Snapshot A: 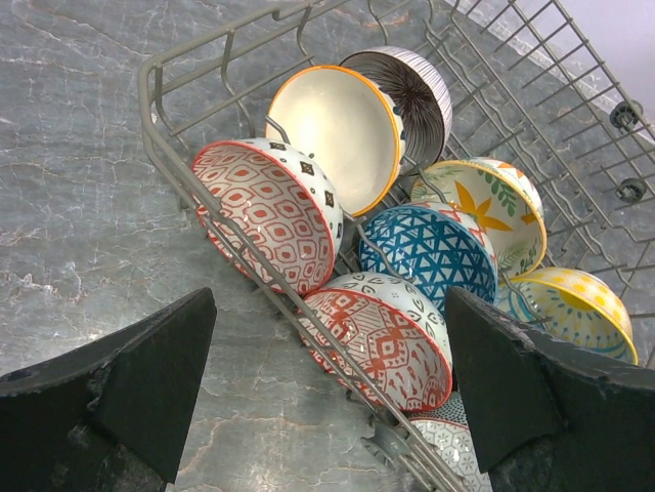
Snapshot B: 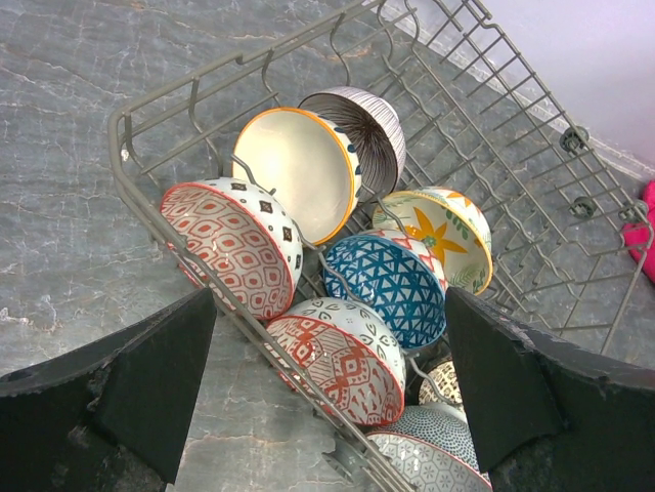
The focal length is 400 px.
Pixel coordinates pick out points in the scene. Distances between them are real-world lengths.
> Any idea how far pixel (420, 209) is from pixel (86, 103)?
~0.313 m.
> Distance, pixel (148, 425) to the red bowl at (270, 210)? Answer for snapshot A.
~0.224 m.
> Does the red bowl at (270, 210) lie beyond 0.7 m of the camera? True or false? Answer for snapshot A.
False.
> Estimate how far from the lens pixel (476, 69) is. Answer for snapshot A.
~0.496 m.
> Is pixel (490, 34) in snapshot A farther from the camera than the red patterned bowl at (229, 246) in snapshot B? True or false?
True.
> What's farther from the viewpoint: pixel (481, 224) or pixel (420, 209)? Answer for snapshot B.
Pixel (420, 209).
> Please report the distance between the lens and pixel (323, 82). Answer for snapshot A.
~0.286 m.
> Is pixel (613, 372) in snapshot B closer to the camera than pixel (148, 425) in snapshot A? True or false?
True.
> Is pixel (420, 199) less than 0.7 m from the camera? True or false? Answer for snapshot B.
True.
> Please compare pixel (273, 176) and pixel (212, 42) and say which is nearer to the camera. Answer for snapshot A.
Pixel (273, 176).
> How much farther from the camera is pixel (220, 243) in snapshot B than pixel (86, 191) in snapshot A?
0.047 m.
